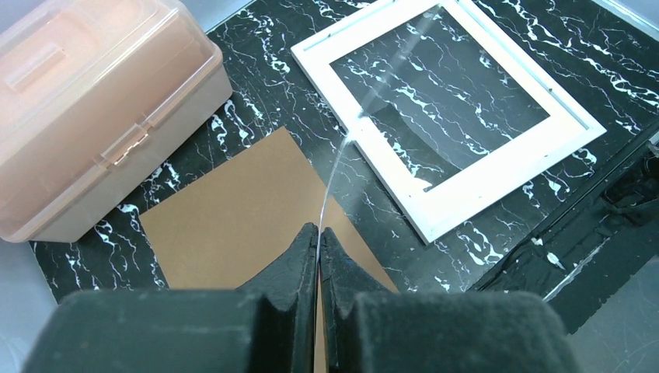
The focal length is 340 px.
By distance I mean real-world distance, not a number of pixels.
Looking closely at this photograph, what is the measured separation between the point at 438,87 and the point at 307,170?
285mm

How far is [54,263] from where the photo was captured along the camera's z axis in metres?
0.578

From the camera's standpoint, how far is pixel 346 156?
587 mm

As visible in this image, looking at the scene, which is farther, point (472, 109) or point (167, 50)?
point (472, 109)

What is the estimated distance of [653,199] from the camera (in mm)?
504

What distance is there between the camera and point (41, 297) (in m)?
0.553

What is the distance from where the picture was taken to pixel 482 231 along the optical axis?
52.4 centimetres

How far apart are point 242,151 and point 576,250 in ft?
1.846

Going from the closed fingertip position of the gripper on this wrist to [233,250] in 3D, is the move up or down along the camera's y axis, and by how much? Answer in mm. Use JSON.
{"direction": "down", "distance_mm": 82}

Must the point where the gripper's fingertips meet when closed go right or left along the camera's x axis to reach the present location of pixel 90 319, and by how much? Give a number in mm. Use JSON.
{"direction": "left", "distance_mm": 20}

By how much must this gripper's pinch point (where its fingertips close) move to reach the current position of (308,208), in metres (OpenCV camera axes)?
(-0.023, 0.014, 0.414)

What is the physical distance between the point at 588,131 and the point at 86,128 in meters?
0.758

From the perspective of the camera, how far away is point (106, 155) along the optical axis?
0.491 metres

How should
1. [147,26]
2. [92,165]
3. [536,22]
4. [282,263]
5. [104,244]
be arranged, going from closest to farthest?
[282,263]
[147,26]
[92,165]
[104,244]
[536,22]

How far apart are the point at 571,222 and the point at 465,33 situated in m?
0.390

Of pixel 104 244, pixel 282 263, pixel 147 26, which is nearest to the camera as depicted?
pixel 282 263

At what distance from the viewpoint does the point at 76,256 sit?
0.577 m

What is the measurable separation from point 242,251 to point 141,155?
229 mm

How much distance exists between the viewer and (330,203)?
1.844 feet

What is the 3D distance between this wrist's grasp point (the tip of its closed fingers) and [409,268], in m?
0.406

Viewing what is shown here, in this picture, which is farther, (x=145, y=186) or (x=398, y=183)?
(x=145, y=186)

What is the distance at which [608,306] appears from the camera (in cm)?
47.3

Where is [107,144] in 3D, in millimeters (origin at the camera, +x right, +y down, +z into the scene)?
(-318, -67, 490)

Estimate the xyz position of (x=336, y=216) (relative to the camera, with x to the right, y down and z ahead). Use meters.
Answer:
(0.021, 0.044, 0.554)

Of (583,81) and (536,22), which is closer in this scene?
(583,81)

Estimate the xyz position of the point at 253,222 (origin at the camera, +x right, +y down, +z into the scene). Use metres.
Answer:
(-0.117, 0.055, 0.564)

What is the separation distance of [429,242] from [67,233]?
58.2 cm
